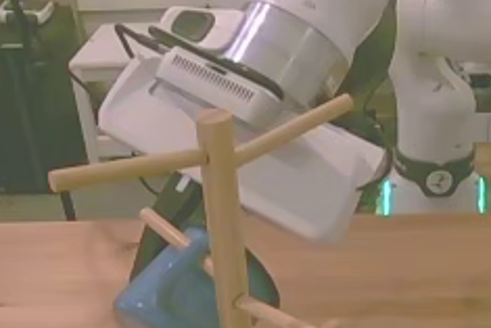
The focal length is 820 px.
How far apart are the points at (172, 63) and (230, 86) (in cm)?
5.4
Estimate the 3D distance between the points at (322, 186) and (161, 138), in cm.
12.4
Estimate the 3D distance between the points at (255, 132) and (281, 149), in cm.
2.3
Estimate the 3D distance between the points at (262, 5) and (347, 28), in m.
0.061
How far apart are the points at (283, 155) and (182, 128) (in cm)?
7.8
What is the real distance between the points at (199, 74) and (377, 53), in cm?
17.6
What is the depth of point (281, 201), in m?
0.548
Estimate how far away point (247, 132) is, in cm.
56.8
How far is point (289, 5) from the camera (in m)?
0.551
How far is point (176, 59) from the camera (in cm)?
58.1
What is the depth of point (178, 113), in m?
0.581
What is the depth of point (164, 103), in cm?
58.5
